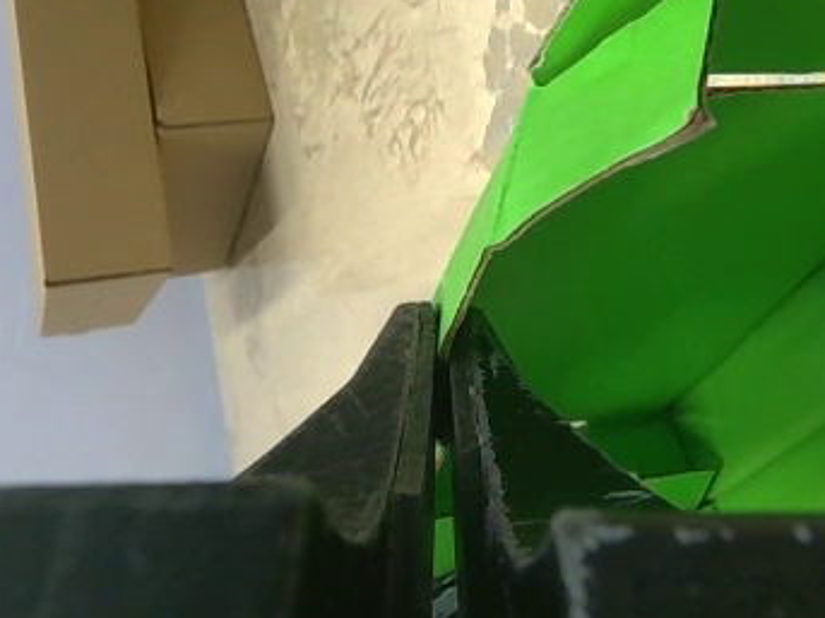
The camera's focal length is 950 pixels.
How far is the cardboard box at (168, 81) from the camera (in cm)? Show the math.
Actual size ≈ 12.3 cm
Endpoints: (20, 96), (260, 72)
Size in the image = √((260 - 20)² + (96 - 72)²) = 241 px
Distance = focal length · actual size / size in the image = 950 · 12.3 / 241 = 48.5 cm
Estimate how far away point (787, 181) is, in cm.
14.6
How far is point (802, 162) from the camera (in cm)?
14.2
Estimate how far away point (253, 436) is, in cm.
63.5
